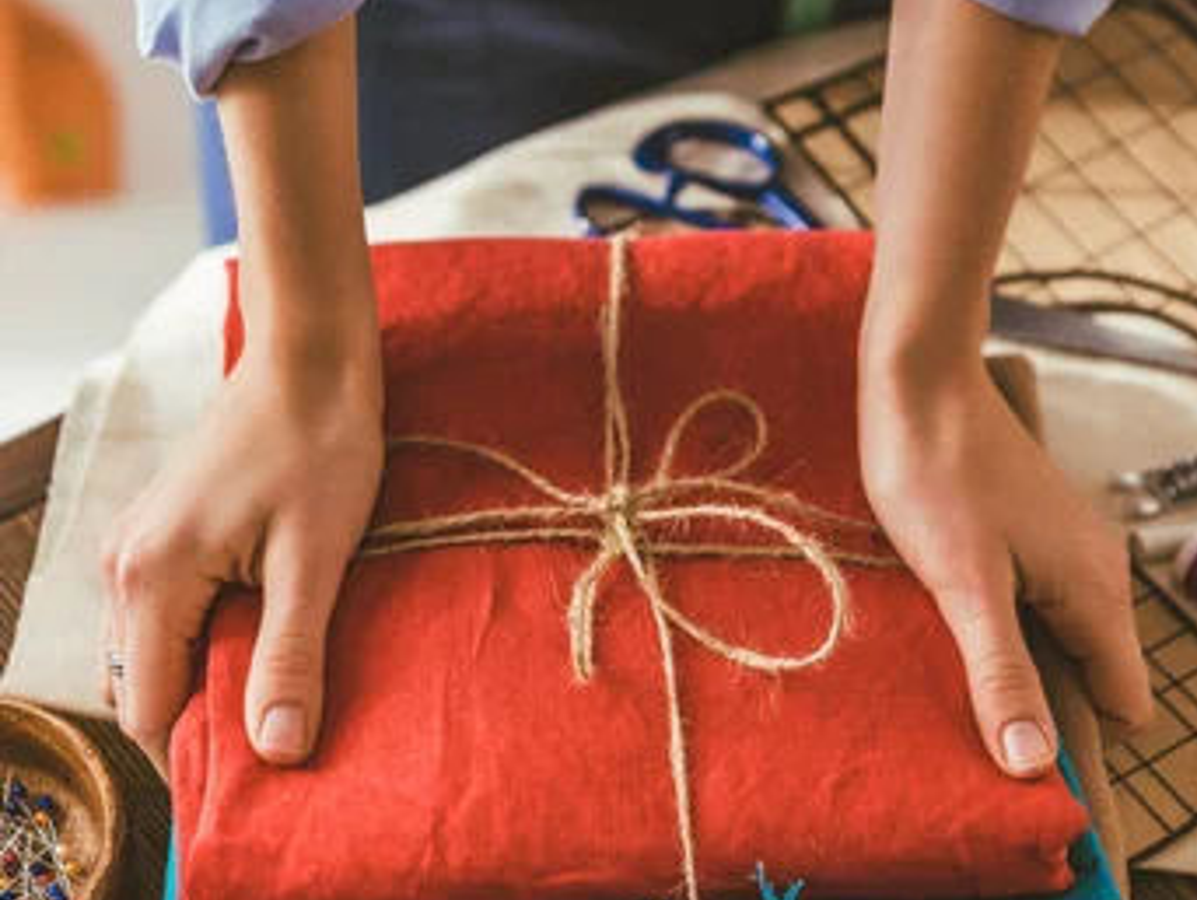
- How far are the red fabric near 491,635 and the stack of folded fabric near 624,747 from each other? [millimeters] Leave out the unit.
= 59
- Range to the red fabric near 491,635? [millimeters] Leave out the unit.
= 1061
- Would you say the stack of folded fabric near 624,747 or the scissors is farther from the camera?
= scissors
